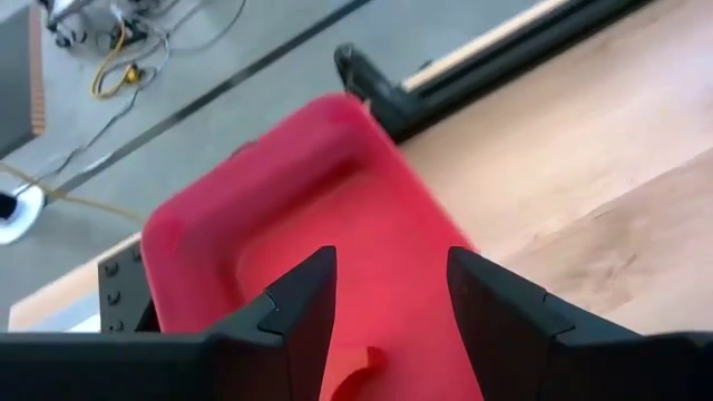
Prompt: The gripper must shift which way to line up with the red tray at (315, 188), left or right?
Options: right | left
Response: left

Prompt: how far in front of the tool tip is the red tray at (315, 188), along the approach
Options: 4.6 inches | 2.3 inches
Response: 4.6 inches

